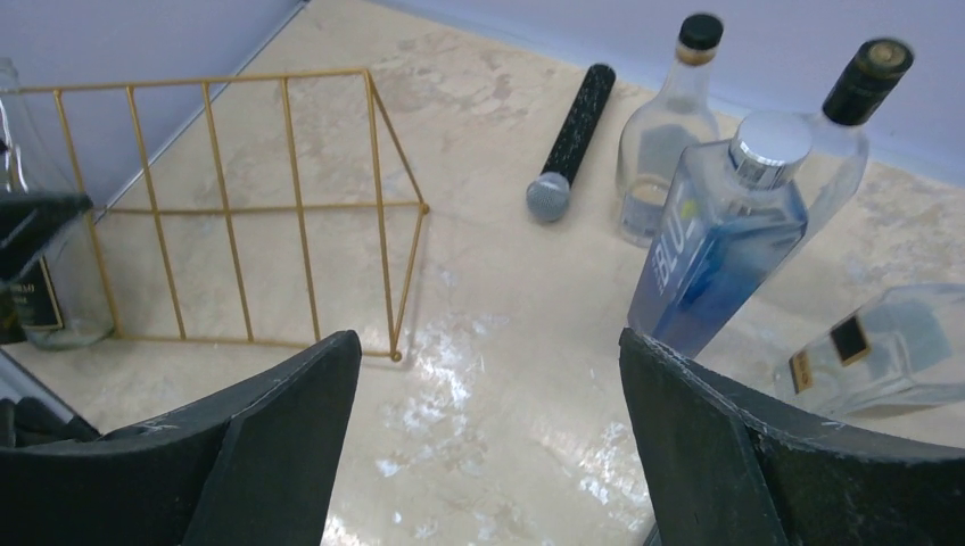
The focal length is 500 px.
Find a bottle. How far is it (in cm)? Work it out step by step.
Position in the image: (735, 213)
Edge pixels: (665, 210), (789, 251)
Apparent size = √((789 - 665)² + (251 - 210)²) = 131 px
Actual size ≈ 7.3 cm
Distance from the camera = focal length · actual size / apparent size = 500 · 7.3 / 131 = 27.9 cm
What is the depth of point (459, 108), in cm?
67.6
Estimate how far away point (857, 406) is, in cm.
36.1
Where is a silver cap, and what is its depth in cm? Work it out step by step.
Position in the image: (772, 139)
Edge pixels: (770, 112), (770, 188)
Apparent size = 188 - 112 = 76 px
Actual size ≈ 3.7 cm
Distance from the camera = focal length · actual size / apparent size = 500 · 3.7 / 76 = 24.3 cm
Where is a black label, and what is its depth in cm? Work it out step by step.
Position in the image: (34, 298)
Edge pixels: (15, 304), (53, 293)
Apparent size = √((53 - 15)² + (304 - 293)²) = 40 px
Actual size ≈ 4.3 cm
Distance from the camera = focal length · actual size / apparent size = 500 · 4.3 / 40 = 53.8 cm
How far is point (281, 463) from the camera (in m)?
0.100
